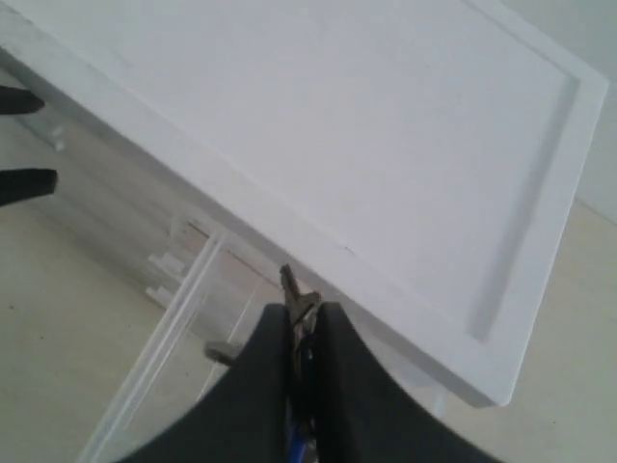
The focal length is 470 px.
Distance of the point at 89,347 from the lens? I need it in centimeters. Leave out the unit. 38.5
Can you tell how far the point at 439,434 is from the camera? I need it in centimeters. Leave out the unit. 6.7
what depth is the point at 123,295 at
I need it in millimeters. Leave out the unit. 408
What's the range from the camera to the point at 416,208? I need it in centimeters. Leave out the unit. 24.6
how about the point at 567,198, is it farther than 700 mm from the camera No
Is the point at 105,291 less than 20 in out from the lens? Yes
